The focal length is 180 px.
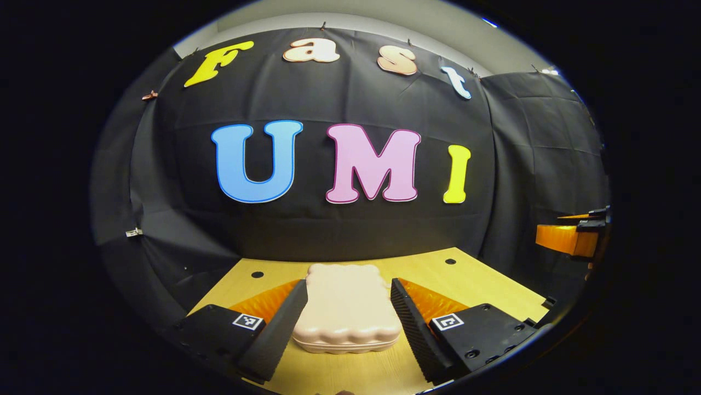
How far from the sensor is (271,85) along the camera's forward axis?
0.479 meters

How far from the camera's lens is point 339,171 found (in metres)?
0.581

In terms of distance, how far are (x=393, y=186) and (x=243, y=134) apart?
589 millimetres

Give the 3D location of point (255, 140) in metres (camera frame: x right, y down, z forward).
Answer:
(-0.332, -0.242, 0.519)

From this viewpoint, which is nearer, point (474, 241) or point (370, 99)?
point (370, 99)

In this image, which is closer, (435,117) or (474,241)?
(435,117)

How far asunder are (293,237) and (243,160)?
1.241 feet

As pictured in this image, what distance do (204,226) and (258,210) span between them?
31.6 cm

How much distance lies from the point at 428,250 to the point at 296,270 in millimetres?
606

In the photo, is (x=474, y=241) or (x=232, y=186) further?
(x=474, y=241)

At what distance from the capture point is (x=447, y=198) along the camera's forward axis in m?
0.690

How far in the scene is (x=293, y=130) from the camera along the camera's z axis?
1.710ft

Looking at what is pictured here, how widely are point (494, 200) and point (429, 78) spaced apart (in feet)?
2.712

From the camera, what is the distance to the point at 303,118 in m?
0.523

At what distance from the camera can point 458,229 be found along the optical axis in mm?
755

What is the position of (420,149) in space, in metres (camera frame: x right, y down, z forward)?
(0.277, -0.228, 0.619)

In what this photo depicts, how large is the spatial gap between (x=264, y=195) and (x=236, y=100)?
0.453 m

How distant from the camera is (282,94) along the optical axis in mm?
495

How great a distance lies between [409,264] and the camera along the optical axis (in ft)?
2.257

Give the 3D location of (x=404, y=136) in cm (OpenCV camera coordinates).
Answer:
(20.0, -26.3, 57.5)

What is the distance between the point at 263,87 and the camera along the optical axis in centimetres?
47.5
